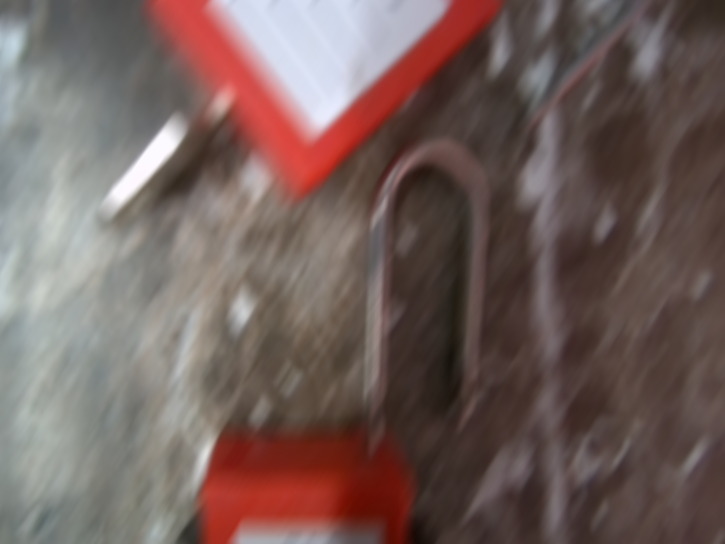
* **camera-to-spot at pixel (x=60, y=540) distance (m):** 0.08
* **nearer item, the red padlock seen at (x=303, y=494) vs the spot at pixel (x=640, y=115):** red padlock seen at (x=303, y=494)
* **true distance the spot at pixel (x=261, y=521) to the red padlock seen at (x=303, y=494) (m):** 0.01
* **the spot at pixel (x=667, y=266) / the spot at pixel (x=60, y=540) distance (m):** 0.15
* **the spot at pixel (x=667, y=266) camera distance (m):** 0.12
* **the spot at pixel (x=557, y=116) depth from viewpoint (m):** 0.10
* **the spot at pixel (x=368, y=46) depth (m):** 0.07
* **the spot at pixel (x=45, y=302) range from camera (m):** 0.08
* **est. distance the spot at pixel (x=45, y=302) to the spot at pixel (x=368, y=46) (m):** 0.08
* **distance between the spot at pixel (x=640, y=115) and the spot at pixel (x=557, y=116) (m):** 0.02
